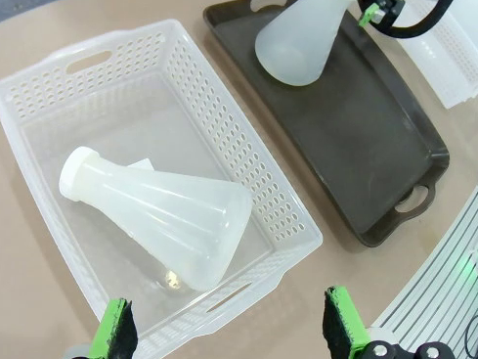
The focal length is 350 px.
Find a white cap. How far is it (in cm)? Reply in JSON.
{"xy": [82, 154], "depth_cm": 30.9}
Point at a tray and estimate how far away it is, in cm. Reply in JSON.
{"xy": [361, 129], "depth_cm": 48.6}
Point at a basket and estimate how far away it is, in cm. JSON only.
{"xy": [137, 95], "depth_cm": 39.7}
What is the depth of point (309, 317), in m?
0.388
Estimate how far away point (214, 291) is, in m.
0.360
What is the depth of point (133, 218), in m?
0.296
